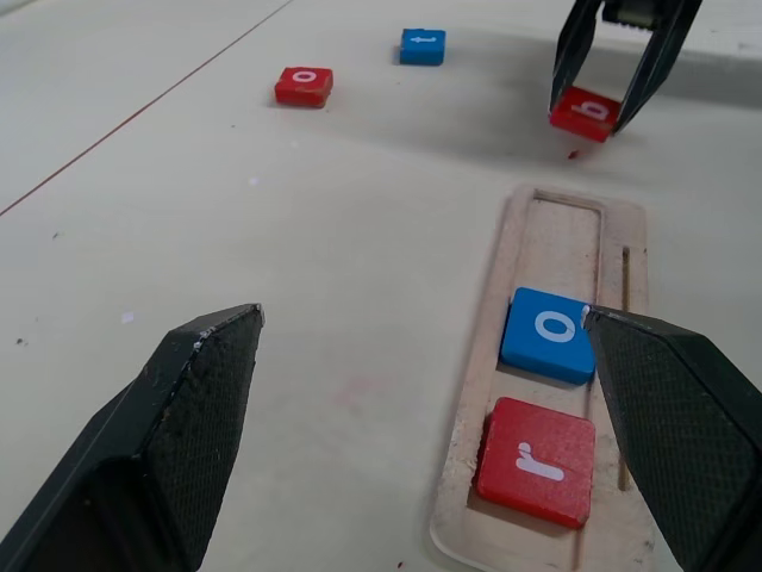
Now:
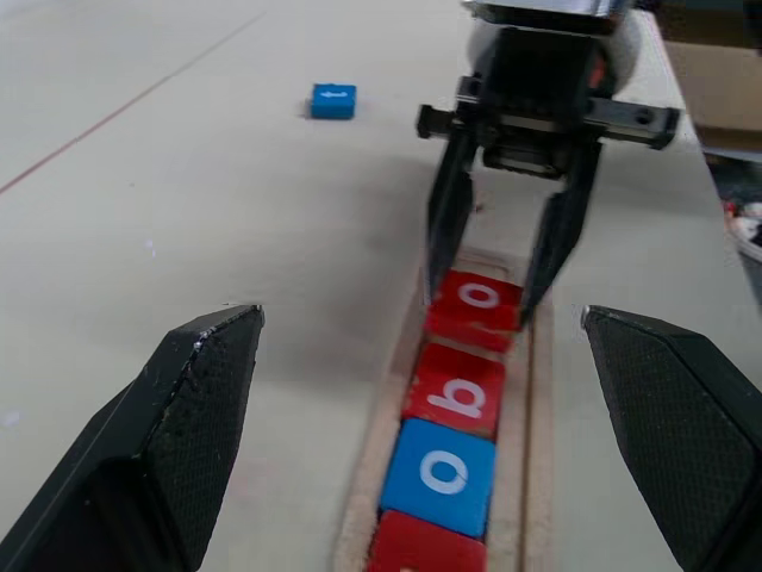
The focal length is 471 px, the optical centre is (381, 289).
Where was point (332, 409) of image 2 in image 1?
[435, 333]
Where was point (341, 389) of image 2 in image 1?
[442, 315]
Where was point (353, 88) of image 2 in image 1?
[442, 33]
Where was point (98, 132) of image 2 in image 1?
[199, 77]
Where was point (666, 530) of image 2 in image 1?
on the gripper
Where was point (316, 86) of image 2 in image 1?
[405, 31]
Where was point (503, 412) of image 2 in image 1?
hidden
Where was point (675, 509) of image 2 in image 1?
on the gripper
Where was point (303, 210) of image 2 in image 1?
[398, 151]
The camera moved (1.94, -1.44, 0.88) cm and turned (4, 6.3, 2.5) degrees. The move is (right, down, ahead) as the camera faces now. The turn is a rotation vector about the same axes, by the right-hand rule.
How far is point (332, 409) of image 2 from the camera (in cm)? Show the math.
Match in image 1: (435, 333)
Lens distortion: small
Corrected for the turn = (435, 333) rotated by (-4, -6.3, -2.5) degrees = (386, 365)
Shift in x = 386 - 332 = 54 px
Pixels from centre = 386 - 381 = 5 px
Depth = (focal length * move right - pixels from centre * move ahead) / shift = (471 * 1.94 - 5 * 0.88) / 54 = (913.74 - 4.4) / 54 = 909.34 / 54 = 16.8 cm
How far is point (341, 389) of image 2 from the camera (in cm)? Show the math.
Match in image 1: (442, 315)
Lens distortion: small
Corrected for the turn = (442, 315) rotated by (-4, -6.3, -2.5) degrees = (392, 346)
Shift in x = 392 - 341 = 51 px
Pixels from centre = 392 - 381 = 11 px
Depth = (focal length * move right - pixels from centre * move ahead) / shift = (471 * 1.94 - 11 * 0.88) / 51 = (913.74 - 9.68) / 51 = 904.06 / 51 = 17.7 cm
